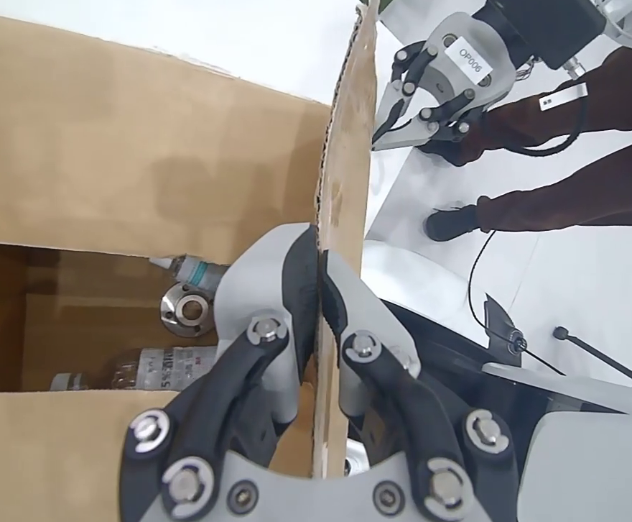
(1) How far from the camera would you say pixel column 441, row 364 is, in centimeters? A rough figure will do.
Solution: ~77 centimeters.
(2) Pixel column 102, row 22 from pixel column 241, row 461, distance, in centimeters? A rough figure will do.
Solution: ~40 centimeters.
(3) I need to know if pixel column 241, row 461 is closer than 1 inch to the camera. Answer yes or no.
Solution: No.
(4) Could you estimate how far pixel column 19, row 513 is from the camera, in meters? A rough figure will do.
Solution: ~0.16 meters.
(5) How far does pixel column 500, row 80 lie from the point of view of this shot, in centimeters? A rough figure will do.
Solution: ~25 centimeters.
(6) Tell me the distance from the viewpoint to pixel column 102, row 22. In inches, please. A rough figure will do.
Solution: ~12 inches.
